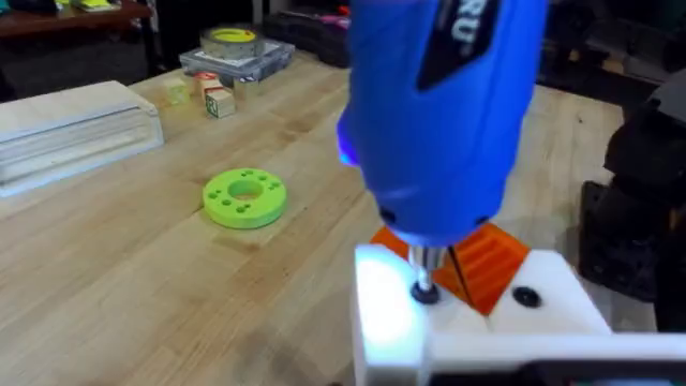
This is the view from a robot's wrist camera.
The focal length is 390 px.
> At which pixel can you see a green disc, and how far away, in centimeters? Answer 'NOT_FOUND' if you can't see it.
<245, 198>, 44 cm
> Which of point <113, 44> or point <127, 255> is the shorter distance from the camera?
Point <127, 255>
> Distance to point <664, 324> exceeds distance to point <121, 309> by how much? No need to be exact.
5 cm
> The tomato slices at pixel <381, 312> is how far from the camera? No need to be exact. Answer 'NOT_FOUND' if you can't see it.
NOT_FOUND
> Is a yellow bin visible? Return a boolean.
False
